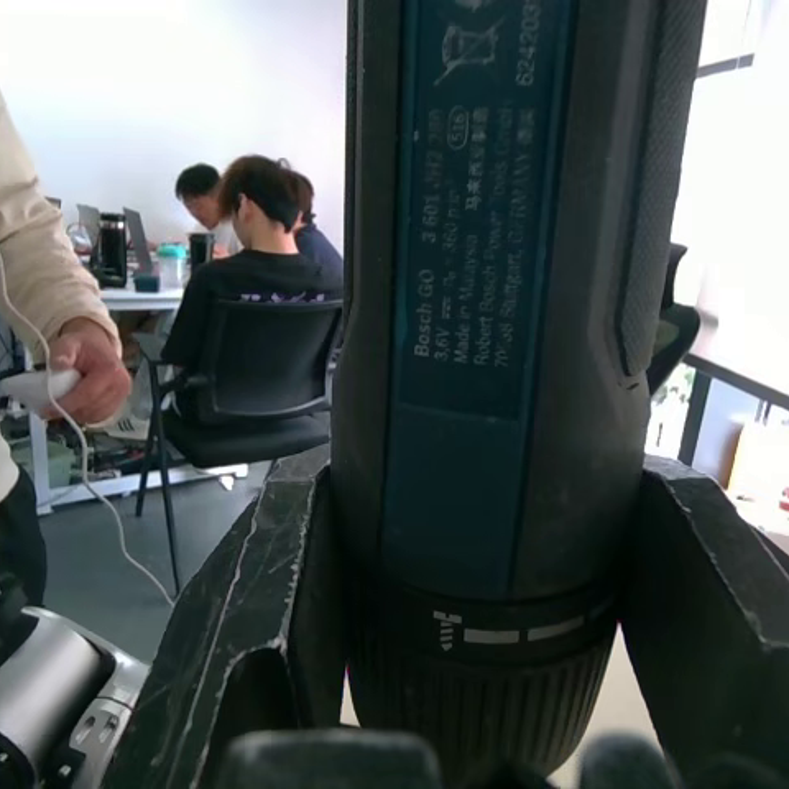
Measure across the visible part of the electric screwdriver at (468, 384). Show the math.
Actual span ≈ 3.4 cm
Endpoints: (335, 379), (647, 393)
Span in the image = √((647 − 335)² + (393 − 379)²) = 312 px
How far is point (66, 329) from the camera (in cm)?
69.3
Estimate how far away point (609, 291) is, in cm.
6.2
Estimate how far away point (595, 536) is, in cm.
7.2
